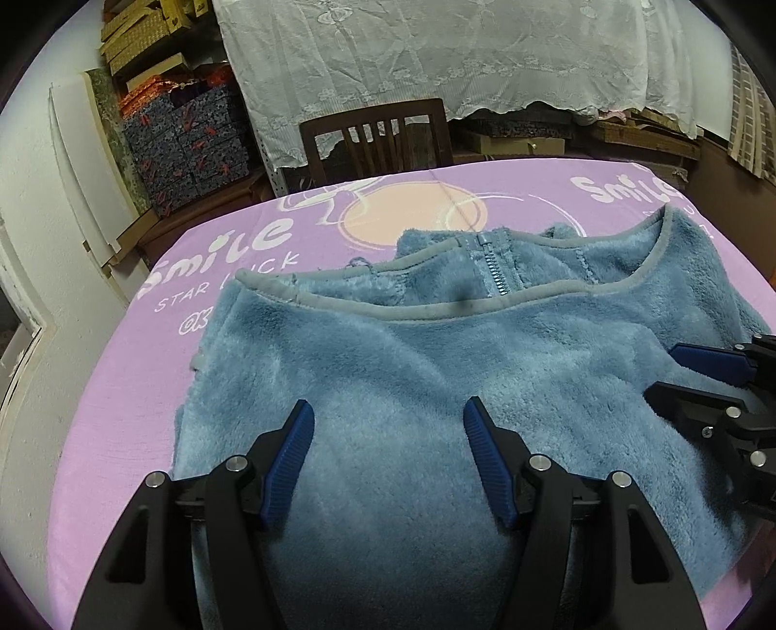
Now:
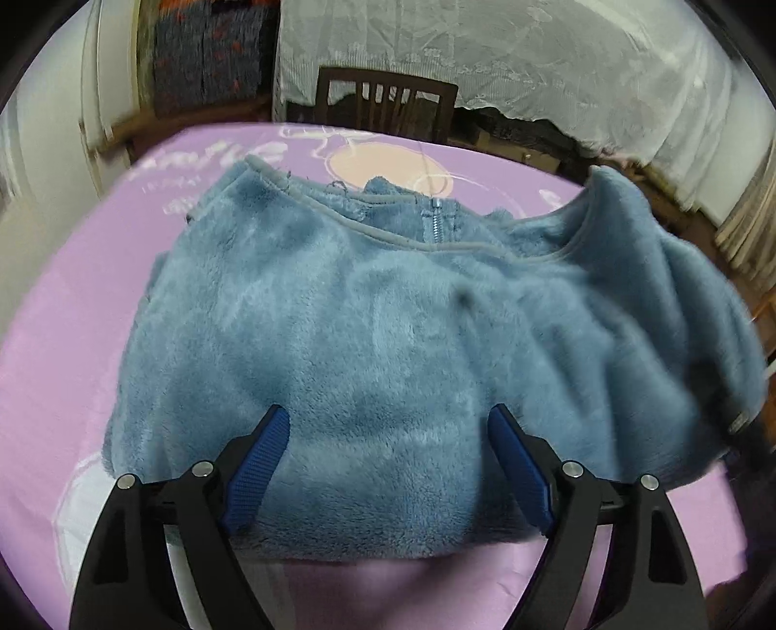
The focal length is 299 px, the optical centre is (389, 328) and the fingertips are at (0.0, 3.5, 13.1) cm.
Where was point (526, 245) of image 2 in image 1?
[598, 270]
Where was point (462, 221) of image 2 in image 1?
[521, 253]
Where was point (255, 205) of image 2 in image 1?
[266, 330]
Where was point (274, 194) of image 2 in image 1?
[282, 310]
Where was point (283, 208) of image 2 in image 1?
[300, 326]
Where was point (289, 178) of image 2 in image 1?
[295, 282]
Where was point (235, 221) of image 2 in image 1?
[250, 360]
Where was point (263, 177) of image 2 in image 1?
[262, 294]
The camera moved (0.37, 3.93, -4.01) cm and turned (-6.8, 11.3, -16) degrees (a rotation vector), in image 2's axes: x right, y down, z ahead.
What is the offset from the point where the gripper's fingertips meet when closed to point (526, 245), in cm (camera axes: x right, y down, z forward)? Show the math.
Same point in image 1: (598, 270)
Lens distortion: too large to triangulate
Depth by eye ≈ 19.6 cm
Right of the camera ≈ 10.0 cm
Down from the camera ≈ -6.1 cm
From the fingertips = (right, down, depth) - fingertips = (10.0, -6.1, 19.6) - (0.0, 3.5, 13.1) = (10.0, -9.6, 6.5) cm
Would the fingertips close on that exact spot? no
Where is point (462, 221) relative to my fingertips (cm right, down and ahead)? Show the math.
Same point in image 1: (521, 253)
Lens distortion: too large to triangulate
Depth by eye ≈ 19.7 cm
Right of the camera ≈ 5.2 cm
Down from the camera ≈ -7.6 cm
From the fingertips = (right, down, depth) - fingertips = (5.2, -7.6, 19.7) - (0.0, 3.5, 13.1) = (5.2, -11.1, 6.6) cm
Would the fingertips close on that exact spot? no
